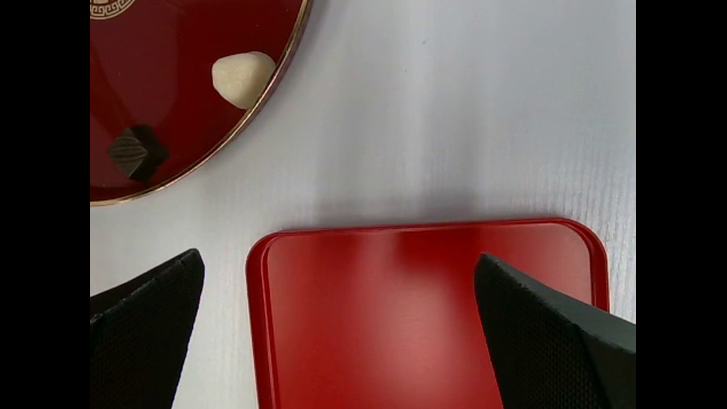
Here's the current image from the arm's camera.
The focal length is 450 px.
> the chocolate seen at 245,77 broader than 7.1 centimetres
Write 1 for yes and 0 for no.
0
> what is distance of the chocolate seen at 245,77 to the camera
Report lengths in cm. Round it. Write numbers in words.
twenty-four centimetres
